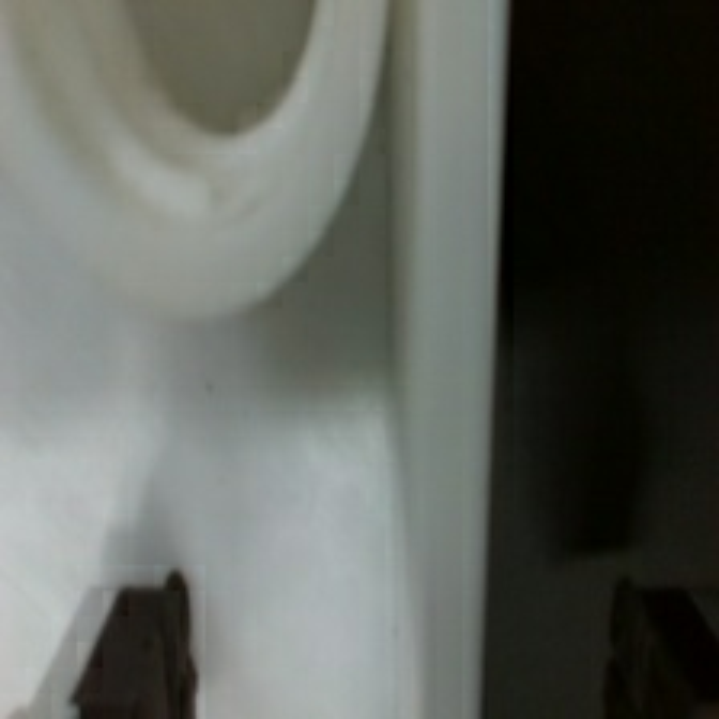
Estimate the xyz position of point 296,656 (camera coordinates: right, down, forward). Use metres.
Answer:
(-0.012, 0.030, 0.090)

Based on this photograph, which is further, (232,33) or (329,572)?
(329,572)

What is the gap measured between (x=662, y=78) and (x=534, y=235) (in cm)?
2.1

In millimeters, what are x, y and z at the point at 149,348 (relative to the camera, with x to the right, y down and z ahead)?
(-32, 0, 75)

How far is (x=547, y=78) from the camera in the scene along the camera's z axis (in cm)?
7.1

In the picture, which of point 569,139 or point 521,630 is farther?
point 521,630

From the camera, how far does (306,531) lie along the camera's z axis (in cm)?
8.4

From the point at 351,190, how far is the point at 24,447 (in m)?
0.054

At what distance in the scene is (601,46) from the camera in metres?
0.070

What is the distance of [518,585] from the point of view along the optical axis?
9.2 centimetres

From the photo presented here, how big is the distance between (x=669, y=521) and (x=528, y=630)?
1.07 inches

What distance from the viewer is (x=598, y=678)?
99mm

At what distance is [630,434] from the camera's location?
8.6cm

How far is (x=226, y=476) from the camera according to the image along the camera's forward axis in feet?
0.265

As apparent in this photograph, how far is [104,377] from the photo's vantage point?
0.076m

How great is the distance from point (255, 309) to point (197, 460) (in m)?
0.017

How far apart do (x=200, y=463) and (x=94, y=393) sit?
0.016 m

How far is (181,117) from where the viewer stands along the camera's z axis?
0.068 meters

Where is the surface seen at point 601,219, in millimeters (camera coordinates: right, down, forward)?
(35, -11, 76)

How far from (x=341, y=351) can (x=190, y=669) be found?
0.043 metres
